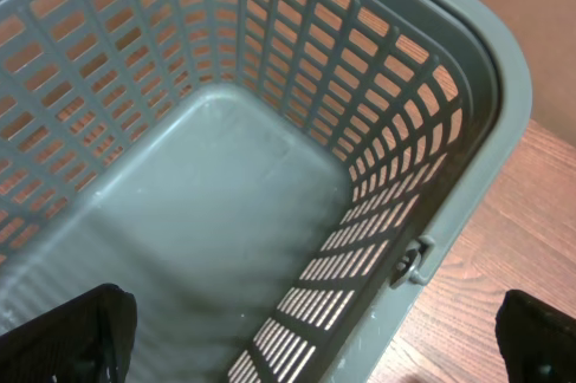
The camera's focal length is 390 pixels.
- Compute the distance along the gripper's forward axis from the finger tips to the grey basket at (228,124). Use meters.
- 0.369 meters
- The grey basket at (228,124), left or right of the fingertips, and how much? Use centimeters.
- Left by 10.1 centimeters
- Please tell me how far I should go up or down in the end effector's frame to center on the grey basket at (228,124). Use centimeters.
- Down by 8.1 centimeters
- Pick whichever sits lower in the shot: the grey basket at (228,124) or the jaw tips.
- The jaw tips
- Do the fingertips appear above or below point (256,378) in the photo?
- Above
